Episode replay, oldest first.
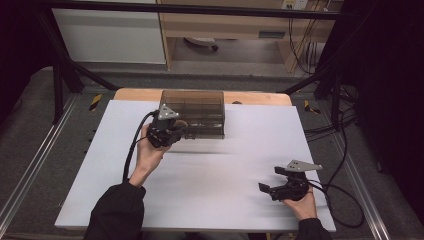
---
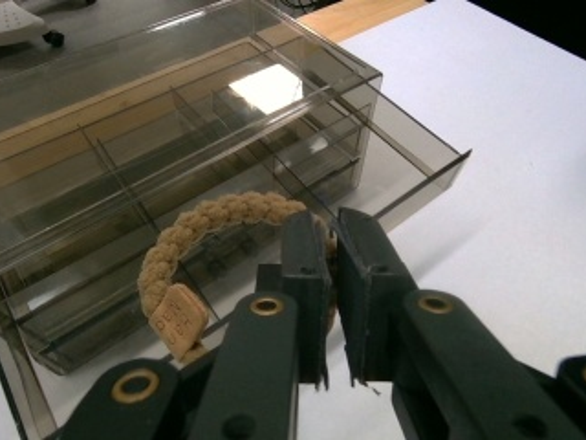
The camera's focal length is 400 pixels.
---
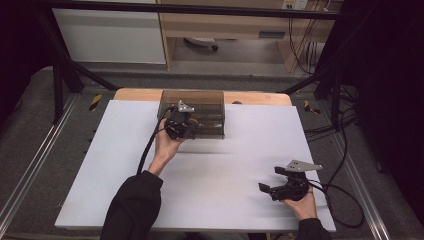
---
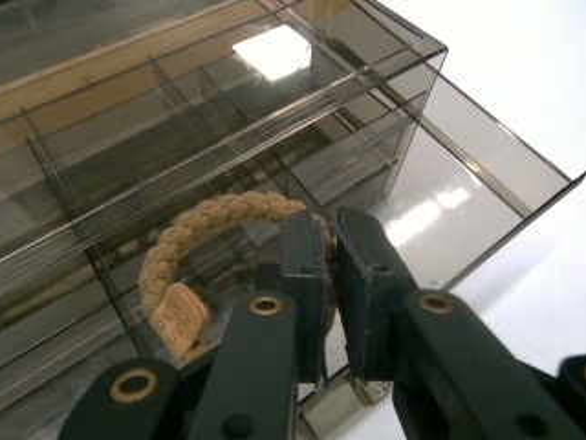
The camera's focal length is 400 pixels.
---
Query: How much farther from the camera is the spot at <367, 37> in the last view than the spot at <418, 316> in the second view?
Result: 4.3 in
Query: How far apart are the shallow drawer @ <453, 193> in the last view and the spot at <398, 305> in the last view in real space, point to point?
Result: 7.7 in
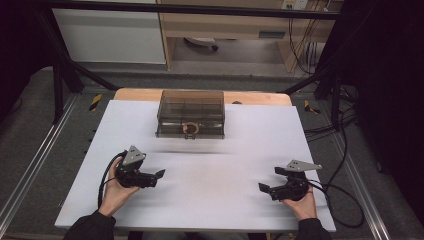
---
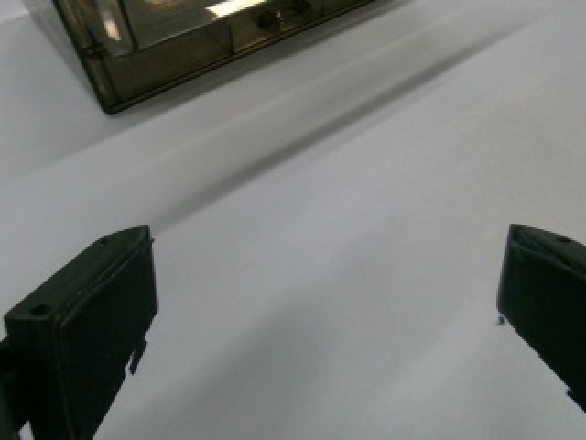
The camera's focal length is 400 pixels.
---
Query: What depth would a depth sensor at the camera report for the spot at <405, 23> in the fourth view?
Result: 6.4 in
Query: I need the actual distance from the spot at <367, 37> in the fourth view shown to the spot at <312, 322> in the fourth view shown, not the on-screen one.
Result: 5.7 in
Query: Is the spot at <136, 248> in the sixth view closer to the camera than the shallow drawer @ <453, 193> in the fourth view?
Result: yes
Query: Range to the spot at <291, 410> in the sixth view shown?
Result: 5.3 in
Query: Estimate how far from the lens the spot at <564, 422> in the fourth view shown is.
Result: 1.9 in
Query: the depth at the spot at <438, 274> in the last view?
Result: 6.5 in
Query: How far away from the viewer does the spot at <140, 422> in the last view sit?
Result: 5.1 in
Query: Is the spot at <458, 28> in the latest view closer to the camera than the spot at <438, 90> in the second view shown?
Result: yes
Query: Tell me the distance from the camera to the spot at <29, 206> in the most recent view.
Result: 7.0 in
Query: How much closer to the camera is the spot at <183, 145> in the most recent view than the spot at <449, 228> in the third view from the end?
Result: 1.5 in
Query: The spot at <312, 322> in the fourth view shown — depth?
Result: 3.1 in
